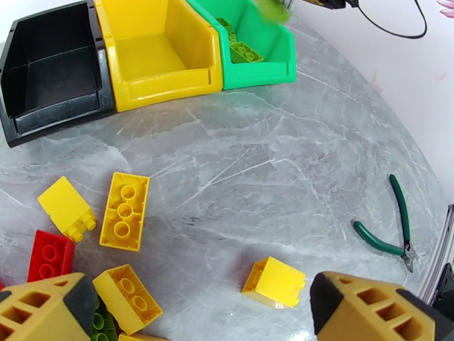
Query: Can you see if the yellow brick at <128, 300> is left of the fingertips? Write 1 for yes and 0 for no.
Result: 1
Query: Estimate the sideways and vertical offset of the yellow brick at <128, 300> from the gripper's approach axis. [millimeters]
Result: left by 55 millimeters, then down by 68 millimeters
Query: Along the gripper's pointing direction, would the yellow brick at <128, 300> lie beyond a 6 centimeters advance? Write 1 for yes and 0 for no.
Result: 0
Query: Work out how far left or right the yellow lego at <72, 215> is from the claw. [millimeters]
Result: left by 104 millimeters
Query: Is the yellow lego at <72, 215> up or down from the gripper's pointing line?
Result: down
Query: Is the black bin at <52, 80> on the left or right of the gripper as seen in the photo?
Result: left
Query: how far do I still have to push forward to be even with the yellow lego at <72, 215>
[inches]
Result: 3.1 inches
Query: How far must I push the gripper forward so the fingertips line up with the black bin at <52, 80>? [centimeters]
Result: 23.5 centimeters
